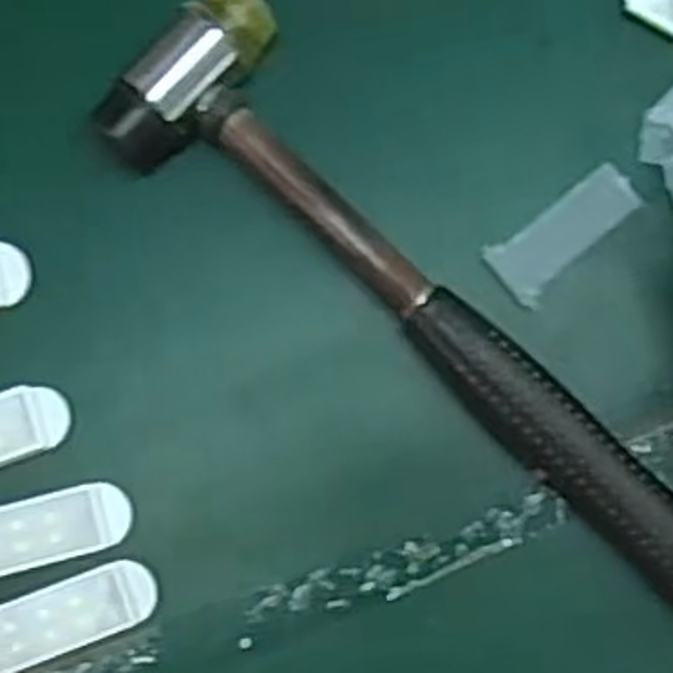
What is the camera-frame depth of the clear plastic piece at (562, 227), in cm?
34.2
